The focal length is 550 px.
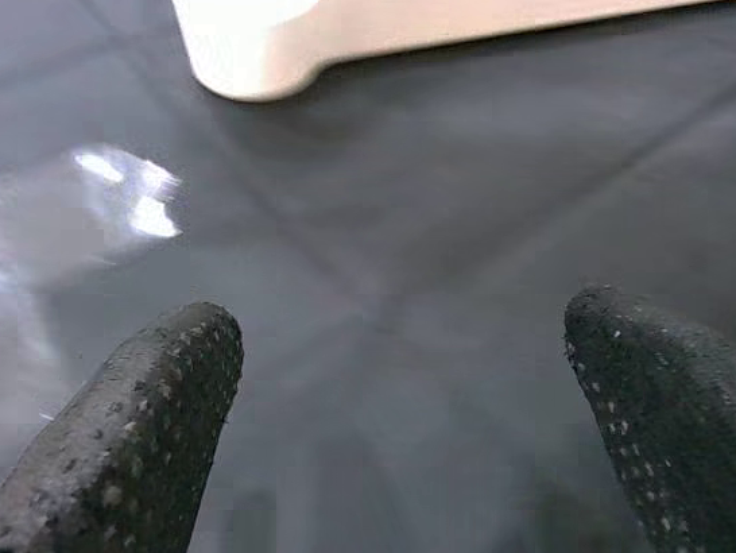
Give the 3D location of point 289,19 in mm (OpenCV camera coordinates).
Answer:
(-28, -91, 190)

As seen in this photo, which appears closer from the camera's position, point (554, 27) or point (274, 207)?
point (274, 207)

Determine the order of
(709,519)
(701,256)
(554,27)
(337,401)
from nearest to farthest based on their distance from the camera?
(709,519)
(337,401)
(701,256)
(554,27)

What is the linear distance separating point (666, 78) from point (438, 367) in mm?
179

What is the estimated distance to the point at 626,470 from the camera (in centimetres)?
8.2

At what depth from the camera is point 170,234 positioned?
171mm

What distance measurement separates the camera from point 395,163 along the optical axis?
0.192 metres

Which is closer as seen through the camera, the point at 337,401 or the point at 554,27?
the point at 337,401

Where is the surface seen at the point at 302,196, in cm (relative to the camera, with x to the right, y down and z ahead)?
(-2.2, -2.7, 18.0)

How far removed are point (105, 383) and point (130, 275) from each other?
10.1 centimetres

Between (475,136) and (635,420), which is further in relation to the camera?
(475,136)

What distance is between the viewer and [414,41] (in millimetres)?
226

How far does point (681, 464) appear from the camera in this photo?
0.224ft

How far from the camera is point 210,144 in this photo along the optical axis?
0.193 metres

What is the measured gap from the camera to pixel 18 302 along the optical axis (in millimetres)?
152

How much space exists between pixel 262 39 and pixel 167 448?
16.3cm

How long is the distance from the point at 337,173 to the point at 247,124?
0.041m

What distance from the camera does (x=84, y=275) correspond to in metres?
0.159

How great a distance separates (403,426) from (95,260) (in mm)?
104

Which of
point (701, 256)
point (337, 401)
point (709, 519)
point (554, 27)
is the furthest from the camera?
point (554, 27)

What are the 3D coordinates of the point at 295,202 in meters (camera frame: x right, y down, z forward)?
(-0.024, -0.024, 0.178)

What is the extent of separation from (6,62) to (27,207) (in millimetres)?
78

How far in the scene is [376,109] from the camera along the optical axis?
0.209 meters
